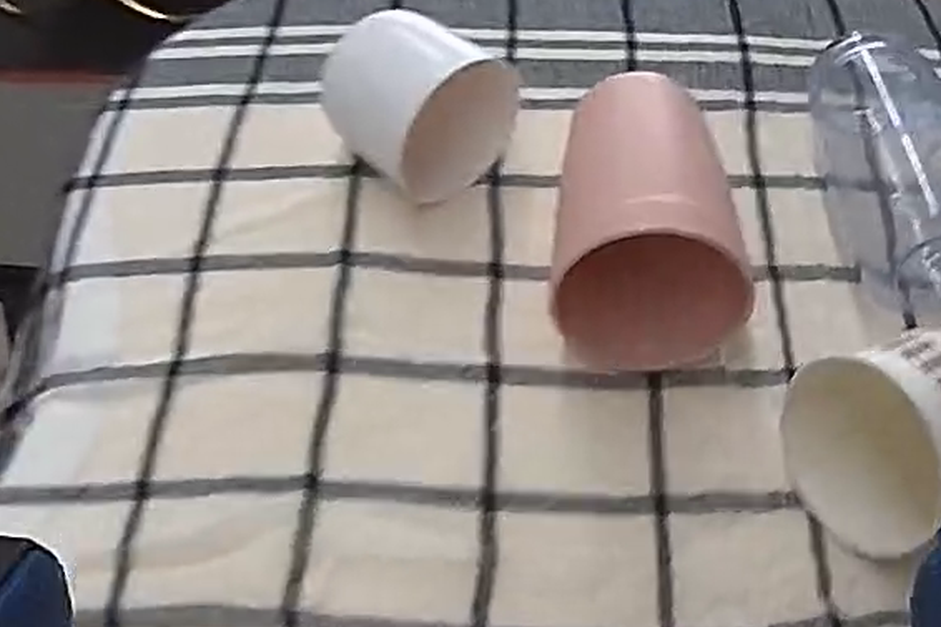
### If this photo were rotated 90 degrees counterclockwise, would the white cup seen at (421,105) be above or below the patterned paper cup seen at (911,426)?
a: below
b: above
a

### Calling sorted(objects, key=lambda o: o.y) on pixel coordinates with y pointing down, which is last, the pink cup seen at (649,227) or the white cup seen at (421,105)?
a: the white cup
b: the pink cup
b

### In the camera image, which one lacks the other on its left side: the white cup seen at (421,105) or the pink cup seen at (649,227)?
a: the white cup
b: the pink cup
a

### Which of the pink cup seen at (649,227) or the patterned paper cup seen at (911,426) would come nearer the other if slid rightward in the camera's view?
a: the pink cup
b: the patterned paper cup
a

